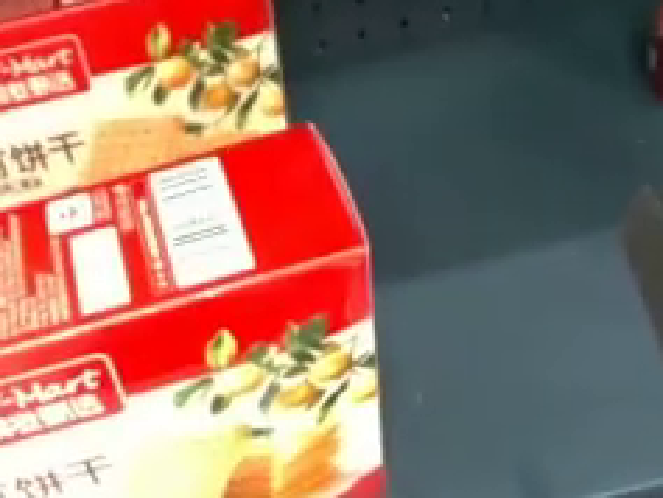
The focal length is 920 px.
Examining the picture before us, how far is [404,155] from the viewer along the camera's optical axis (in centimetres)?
49.5

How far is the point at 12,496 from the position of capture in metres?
0.273

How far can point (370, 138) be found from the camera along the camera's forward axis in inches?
19.92

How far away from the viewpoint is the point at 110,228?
0.259 metres

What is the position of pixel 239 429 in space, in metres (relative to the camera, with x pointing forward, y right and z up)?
(0.285, -0.029, -0.057)

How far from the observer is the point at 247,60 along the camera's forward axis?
38.4 cm

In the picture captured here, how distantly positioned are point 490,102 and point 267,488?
0.278 m

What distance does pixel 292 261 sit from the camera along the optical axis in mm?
247

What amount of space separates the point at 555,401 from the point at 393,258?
0.333 ft

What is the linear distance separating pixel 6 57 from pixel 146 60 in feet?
0.184

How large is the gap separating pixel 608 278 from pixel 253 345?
22.7cm

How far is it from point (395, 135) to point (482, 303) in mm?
121

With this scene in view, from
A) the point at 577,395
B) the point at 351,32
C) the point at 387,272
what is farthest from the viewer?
the point at 351,32

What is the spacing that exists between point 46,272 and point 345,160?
0.270m

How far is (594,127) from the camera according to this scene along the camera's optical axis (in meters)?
0.498

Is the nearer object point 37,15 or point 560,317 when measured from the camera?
point 37,15

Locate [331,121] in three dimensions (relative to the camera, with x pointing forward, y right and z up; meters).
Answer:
(0.519, -0.002, 0.071)

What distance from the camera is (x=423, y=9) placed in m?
0.539

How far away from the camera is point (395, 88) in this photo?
0.532 meters

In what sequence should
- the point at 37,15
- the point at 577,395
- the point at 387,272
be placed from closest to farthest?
the point at 37,15, the point at 577,395, the point at 387,272

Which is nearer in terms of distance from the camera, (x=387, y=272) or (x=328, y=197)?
(x=328, y=197)

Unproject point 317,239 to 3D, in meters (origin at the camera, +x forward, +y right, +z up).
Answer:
(0.253, -0.005, 0.003)
